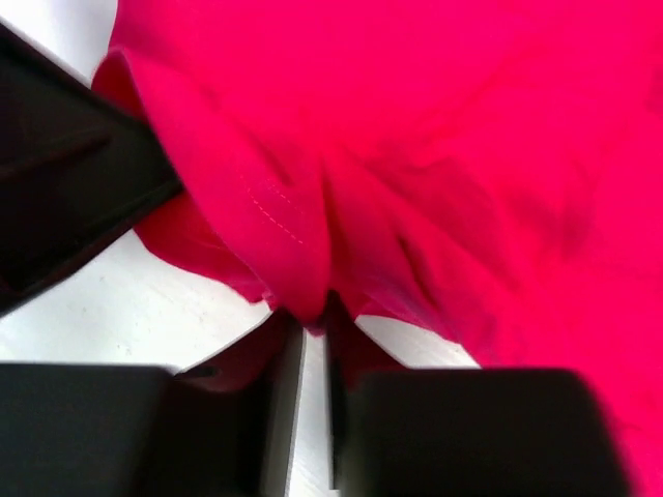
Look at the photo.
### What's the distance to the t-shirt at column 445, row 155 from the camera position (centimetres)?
About 13.9 cm.

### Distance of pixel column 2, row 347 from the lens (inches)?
About 9.8 in.

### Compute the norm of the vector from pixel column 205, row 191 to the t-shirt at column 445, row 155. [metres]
About 0.082 m.

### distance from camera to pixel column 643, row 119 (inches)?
About 4.8 in.

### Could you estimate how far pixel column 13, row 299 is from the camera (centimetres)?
About 7.8 cm.

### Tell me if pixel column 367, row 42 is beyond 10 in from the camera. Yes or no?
No.

